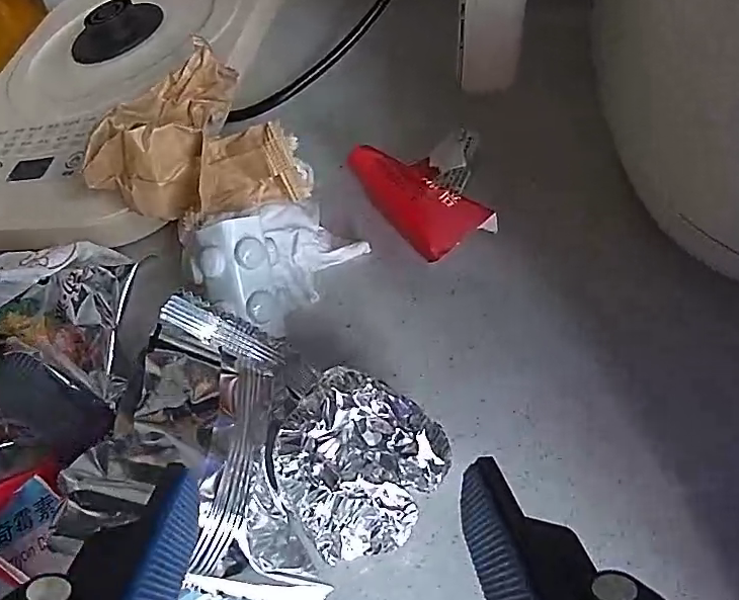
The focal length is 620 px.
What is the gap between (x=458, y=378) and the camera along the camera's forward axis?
197mm

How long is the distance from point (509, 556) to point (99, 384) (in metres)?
0.132

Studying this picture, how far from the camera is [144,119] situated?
8.40 inches

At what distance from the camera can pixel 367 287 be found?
221 millimetres

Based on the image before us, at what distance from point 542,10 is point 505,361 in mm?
211

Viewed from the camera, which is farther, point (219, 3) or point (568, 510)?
point (219, 3)

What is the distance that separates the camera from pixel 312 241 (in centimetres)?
22.2

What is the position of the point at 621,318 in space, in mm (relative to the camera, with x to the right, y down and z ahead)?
(86, 6, 200)

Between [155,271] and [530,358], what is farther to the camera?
[155,271]

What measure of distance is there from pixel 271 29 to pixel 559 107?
0.550 feet

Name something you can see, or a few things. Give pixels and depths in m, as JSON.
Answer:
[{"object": "foil ball", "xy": [362, 462], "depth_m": 0.150}]

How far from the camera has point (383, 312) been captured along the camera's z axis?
0.214 m

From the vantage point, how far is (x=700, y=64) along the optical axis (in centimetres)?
15.2

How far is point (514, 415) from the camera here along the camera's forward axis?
18.7 centimetres

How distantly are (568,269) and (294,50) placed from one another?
0.626 ft

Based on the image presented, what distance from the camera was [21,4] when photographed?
33.6cm

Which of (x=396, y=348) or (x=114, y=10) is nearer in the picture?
(x=396, y=348)

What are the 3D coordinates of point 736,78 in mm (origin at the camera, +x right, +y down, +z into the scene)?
(101, -60, 141)
